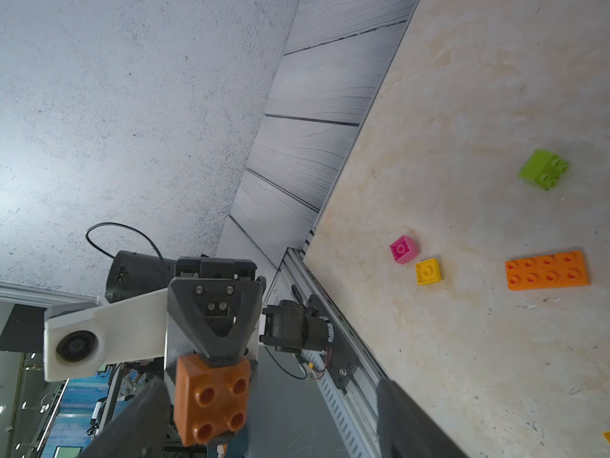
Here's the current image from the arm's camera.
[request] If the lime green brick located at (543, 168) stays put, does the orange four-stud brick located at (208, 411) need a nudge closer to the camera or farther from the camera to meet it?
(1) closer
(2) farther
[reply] (2)
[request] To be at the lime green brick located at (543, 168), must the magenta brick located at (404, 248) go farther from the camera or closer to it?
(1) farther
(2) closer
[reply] (2)
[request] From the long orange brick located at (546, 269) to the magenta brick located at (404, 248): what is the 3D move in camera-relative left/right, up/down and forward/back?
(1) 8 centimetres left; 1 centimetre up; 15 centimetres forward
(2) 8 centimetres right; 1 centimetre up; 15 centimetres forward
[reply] (1)
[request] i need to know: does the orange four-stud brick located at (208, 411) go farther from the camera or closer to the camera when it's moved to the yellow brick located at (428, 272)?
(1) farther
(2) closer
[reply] (1)
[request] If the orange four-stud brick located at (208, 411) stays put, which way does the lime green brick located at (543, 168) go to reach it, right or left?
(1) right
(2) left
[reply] (2)
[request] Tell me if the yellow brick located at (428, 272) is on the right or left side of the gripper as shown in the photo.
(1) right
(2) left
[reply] (1)
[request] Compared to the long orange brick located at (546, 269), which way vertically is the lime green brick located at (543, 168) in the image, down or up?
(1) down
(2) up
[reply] (2)
